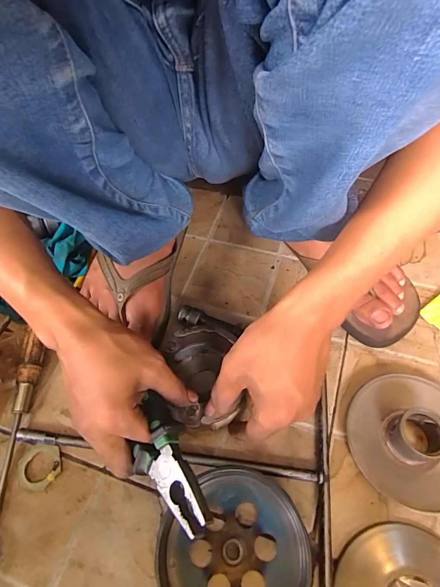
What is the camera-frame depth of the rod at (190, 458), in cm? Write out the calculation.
Edge pixels: (17, 433), (324, 478)
True size across the view ≈ 29.7 cm
Apparent size = √((324 − 17)² + (478 − 433)²) = 310 px
Focal length ≈ 340 px
Distance from the camera = focal length × true size / apparent size = 340 × 29.7 / 310 = 32.6 cm
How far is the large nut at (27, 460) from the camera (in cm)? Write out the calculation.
Edge pixels: (39, 444), (39, 491)
True size across the view ≈ 4.6 cm
Apparent size = 491 − 444 = 47 px
Distance from the camera = focal length × true size / apparent size = 340 × 4.6 / 47 = 33.3 cm
